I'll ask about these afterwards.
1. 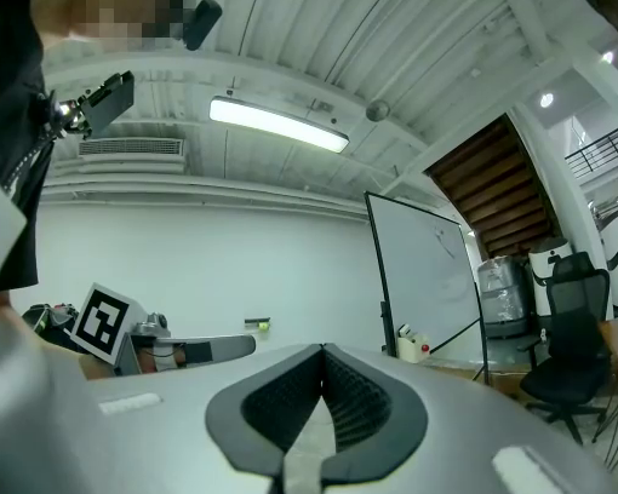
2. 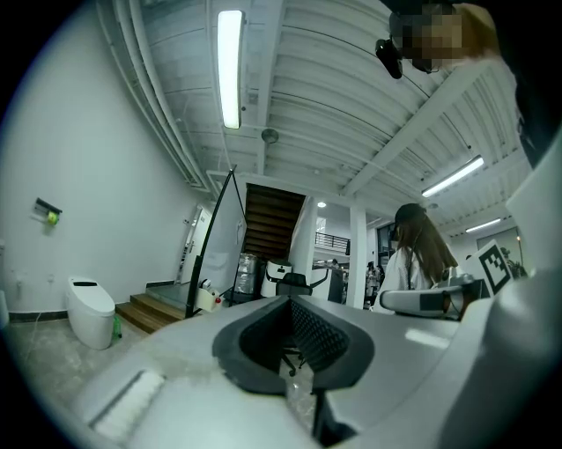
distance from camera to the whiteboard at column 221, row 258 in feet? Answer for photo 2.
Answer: 3.1
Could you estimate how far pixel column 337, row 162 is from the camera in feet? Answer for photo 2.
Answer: 6.2
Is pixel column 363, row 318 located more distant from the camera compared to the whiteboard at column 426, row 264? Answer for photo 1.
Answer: yes
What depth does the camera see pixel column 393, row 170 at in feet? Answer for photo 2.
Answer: 5.5
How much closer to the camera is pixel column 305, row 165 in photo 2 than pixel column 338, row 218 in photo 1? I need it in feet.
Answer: 3.1
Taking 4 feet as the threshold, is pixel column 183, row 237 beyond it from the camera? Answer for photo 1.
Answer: yes
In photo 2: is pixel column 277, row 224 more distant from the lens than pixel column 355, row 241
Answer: yes
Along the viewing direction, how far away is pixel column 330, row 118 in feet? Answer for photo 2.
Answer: 4.2
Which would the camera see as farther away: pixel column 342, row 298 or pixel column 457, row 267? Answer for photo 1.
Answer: pixel column 342, row 298
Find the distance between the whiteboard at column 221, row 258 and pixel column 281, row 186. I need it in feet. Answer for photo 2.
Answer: 5.8
